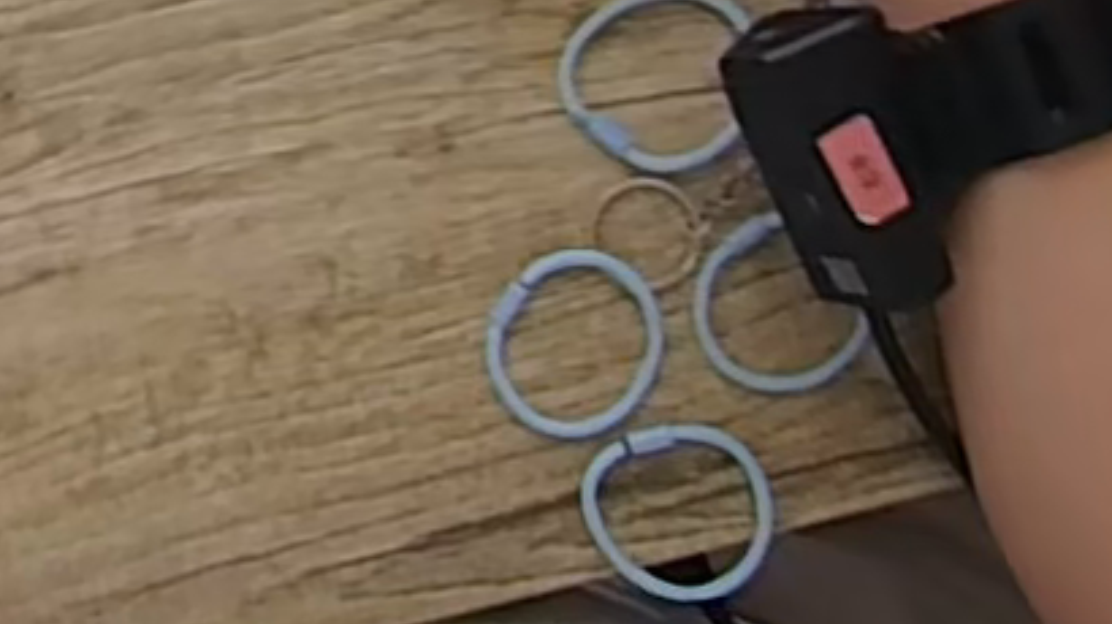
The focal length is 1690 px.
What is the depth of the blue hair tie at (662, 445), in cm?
43.5
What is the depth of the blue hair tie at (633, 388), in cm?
43.8
